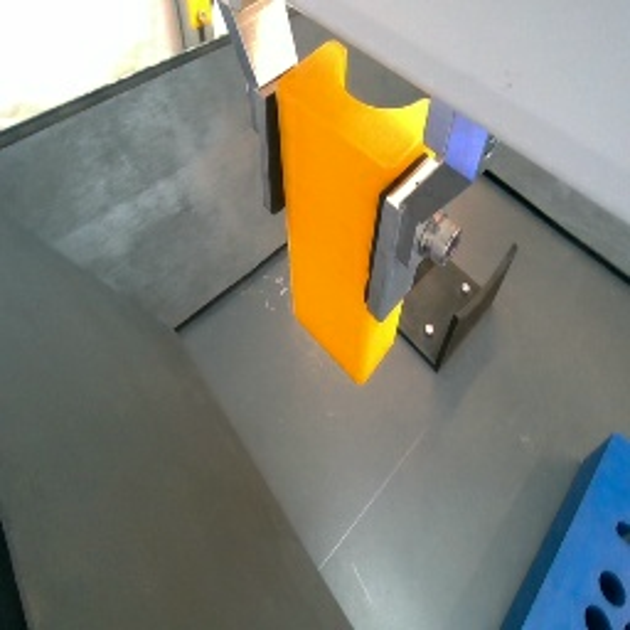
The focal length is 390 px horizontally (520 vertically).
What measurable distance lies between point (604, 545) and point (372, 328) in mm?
289

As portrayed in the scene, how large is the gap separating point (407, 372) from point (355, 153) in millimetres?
349

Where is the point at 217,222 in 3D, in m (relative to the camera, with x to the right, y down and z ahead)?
(-0.109, -0.087, 0.470)

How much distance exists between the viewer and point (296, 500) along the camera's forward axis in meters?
0.367

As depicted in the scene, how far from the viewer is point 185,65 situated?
457 millimetres

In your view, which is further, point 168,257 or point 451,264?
point 451,264

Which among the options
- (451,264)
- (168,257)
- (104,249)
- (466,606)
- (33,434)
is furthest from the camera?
(451,264)

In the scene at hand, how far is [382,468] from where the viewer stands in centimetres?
38.4

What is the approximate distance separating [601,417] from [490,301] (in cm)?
14.6

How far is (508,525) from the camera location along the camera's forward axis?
1.183ft

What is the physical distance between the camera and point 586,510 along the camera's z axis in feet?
1.044

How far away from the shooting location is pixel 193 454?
32.3 centimetres

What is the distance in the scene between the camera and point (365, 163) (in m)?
0.112

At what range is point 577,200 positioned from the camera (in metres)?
0.543

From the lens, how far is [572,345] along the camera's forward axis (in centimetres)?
46.1

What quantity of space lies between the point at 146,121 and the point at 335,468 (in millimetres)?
355

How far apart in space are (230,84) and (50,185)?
222 millimetres

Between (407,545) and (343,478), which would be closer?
(407,545)

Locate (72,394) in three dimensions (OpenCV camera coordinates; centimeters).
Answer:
(-17.0, 4.2, 27.7)

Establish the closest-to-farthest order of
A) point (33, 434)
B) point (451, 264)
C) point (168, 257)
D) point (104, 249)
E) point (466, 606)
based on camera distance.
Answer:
1. point (33, 434)
2. point (466, 606)
3. point (104, 249)
4. point (168, 257)
5. point (451, 264)

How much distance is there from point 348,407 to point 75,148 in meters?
0.356

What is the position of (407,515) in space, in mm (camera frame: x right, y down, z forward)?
(94, 140, 363)

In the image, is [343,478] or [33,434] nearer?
[33,434]
